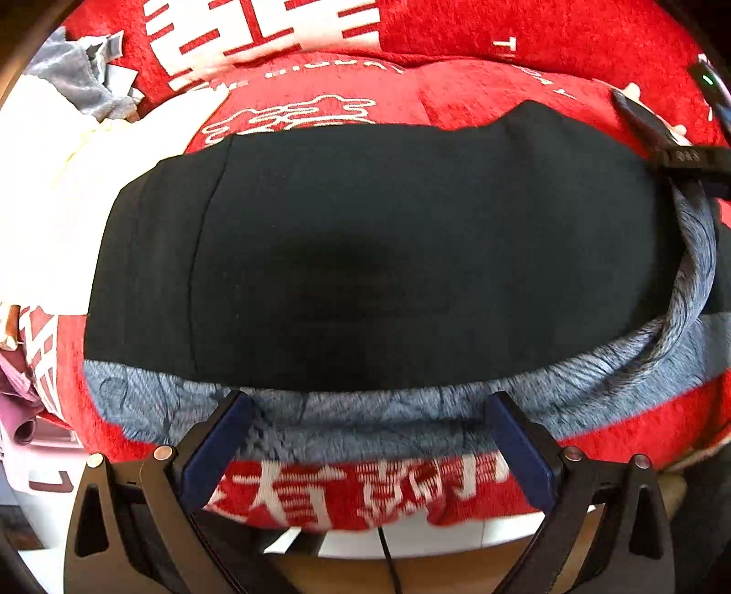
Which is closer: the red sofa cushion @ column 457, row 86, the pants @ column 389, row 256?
pants
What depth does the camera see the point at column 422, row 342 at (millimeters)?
114
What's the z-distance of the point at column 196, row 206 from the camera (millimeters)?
117
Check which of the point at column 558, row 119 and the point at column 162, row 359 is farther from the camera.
point at column 558, row 119
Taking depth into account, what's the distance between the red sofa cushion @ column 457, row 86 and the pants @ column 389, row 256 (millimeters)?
267
